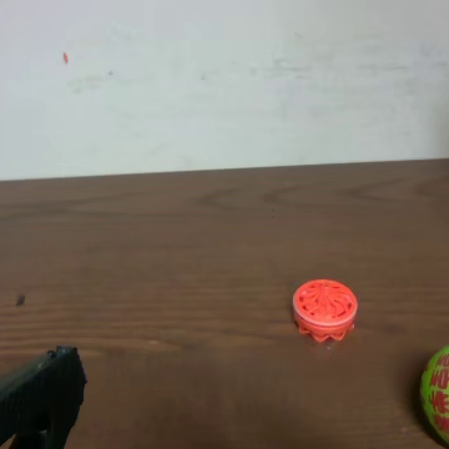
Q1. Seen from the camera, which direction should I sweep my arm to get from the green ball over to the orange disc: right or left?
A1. Left

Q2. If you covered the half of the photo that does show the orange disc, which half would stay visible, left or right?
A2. Left

